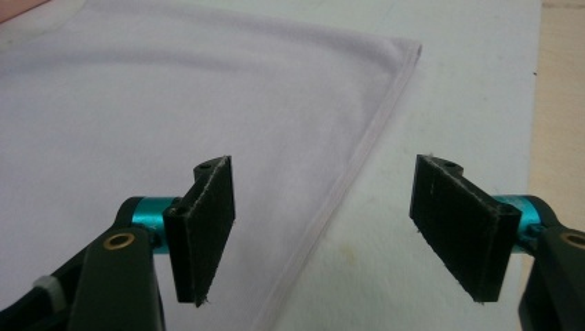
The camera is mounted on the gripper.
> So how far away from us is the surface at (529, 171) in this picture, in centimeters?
16.5 cm
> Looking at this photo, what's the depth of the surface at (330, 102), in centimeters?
21.2 cm
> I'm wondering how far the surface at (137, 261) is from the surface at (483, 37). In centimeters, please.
29.4 cm
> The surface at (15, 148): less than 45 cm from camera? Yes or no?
Yes
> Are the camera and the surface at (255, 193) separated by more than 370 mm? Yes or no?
No
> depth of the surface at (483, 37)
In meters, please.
0.246 m
